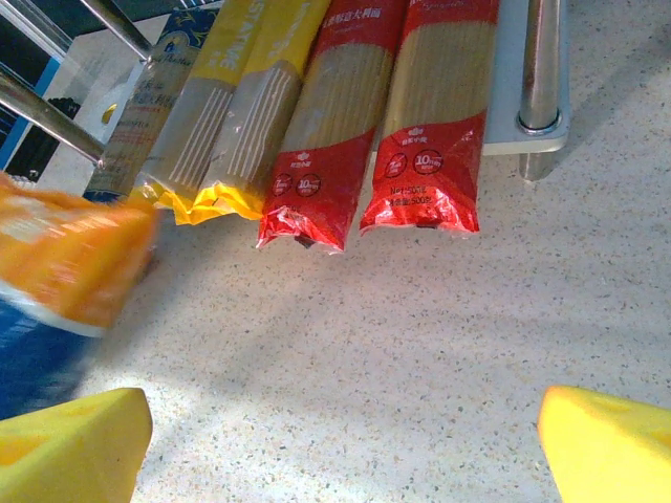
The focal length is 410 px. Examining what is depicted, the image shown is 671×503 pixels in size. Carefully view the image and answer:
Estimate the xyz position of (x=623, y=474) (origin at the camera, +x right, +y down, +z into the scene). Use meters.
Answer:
(0.048, 0.036, 0.067)

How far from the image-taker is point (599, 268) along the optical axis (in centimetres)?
30.8

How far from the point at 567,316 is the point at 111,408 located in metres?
0.311

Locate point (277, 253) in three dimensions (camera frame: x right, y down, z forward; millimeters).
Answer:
(-61, -3, 418)

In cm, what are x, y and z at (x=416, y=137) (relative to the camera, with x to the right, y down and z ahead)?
(5.6, -8.3, 28.7)

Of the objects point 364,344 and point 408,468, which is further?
point 364,344

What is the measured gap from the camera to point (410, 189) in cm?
27.6

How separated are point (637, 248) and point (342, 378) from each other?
24.9 cm

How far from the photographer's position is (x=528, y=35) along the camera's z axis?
0.235 metres

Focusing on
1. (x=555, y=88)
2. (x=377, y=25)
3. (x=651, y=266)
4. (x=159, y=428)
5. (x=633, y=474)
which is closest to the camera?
(x=633, y=474)

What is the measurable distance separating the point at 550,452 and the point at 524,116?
26.5 centimetres

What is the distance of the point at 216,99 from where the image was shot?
0.396 m

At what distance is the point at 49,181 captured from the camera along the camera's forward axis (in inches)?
24.28

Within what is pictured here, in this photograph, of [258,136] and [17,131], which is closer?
[258,136]

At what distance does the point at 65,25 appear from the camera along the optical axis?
2.525 ft

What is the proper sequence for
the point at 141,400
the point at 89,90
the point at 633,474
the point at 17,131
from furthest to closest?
the point at 17,131, the point at 89,90, the point at 141,400, the point at 633,474

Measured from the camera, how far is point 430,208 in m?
0.277

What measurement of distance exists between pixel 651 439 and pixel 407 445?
0.873 feet

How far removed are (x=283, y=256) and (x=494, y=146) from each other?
218 millimetres

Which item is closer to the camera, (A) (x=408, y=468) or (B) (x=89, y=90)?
(A) (x=408, y=468)

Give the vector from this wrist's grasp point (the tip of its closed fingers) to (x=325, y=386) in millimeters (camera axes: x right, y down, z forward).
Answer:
(-11, 76, 254)

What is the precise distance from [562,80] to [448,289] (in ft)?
0.596

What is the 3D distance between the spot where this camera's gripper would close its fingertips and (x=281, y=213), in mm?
241

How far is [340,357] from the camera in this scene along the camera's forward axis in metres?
0.352

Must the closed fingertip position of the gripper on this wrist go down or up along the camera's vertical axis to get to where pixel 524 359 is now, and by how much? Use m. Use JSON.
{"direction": "down", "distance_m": 0.043}

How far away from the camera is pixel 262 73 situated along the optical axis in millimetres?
376

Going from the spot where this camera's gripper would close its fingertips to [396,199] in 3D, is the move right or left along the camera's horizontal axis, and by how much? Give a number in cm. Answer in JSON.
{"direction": "right", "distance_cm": 4.0}
